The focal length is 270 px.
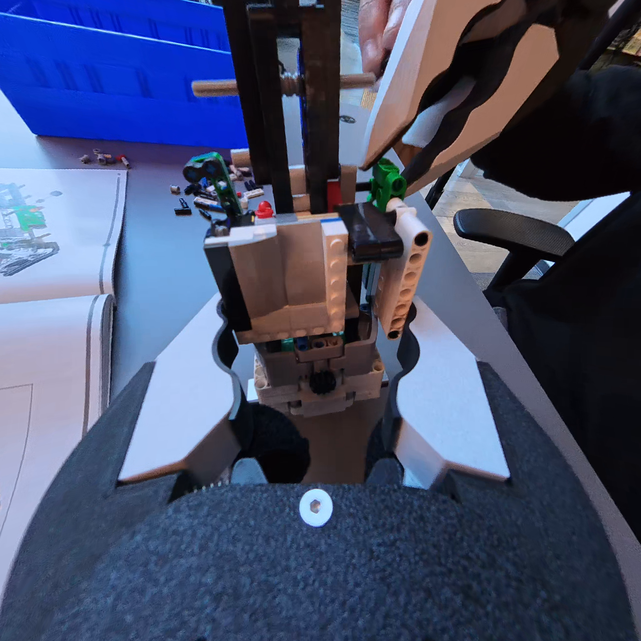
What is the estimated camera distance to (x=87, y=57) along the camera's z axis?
0.875 feet

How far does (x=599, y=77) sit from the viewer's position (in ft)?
0.893

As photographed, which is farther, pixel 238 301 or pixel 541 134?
pixel 541 134

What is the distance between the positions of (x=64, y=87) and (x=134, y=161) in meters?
0.082

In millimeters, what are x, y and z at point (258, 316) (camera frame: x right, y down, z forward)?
(-25, -2, 111)

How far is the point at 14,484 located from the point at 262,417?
5.47 inches

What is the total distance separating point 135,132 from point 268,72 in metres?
0.364

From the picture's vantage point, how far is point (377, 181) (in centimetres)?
11.6

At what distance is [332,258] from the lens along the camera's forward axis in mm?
94

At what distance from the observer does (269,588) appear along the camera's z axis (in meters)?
0.041

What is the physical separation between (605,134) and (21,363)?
1.763 feet

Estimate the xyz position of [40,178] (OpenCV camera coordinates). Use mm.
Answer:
(-285, -145, 274)

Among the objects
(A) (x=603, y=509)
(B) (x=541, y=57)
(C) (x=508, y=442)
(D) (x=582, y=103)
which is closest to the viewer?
(C) (x=508, y=442)

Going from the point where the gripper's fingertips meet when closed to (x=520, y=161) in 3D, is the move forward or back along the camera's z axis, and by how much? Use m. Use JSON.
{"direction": "forward", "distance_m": 0.156}

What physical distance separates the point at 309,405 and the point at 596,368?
13.06 inches

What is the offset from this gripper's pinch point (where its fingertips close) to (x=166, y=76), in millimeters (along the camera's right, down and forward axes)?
(-168, -251, 141)

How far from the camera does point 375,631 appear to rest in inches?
1.46

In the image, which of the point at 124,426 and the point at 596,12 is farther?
the point at 596,12

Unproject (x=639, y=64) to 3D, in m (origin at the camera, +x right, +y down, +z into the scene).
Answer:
(4.325, -3.474, 3.647)

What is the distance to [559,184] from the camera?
32.2 cm

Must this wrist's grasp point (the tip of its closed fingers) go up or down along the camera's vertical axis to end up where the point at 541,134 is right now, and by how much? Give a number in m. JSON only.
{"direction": "up", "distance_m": 0.182}

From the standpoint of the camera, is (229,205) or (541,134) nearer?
(229,205)

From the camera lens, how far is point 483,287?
4.602ft

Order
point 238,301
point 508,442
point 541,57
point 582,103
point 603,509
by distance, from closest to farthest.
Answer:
point 508,442
point 238,301
point 541,57
point 603,509
point 582,103

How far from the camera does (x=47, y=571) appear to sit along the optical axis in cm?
4.5

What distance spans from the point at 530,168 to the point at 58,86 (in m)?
0.522

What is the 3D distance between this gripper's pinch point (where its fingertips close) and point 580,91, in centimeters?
34.7
